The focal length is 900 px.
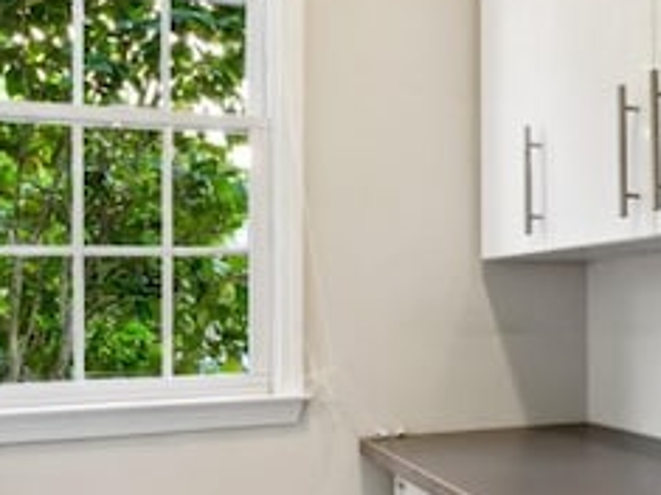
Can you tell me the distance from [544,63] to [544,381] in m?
0.86

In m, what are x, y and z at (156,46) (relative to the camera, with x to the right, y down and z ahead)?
(-0.41, -0.48, 2.33)

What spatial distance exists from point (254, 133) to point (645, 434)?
48.7 inches

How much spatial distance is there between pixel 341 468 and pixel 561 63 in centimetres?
110

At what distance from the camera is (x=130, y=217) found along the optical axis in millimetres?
2272

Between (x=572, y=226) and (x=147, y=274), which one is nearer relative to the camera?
(x=572, y=226)

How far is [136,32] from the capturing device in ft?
7.63

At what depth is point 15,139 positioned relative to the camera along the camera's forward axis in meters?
2.22

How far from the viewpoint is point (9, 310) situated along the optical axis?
2.17 m

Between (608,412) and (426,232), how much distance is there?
2.26ft

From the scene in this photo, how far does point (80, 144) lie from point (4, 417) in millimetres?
653

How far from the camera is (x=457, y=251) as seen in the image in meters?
2.37

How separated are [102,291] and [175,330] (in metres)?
0.19

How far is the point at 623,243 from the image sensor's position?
1.79 meters

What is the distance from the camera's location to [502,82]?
2274 mm

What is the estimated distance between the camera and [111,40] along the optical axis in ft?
7.57

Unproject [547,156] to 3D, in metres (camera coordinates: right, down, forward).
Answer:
(0.50, -0.20, 2.04)

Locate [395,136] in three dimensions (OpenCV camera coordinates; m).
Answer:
(0.18, -0.28, 2.36)

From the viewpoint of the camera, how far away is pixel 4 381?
84.5 inches

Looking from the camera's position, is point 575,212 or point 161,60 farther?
point 161,60
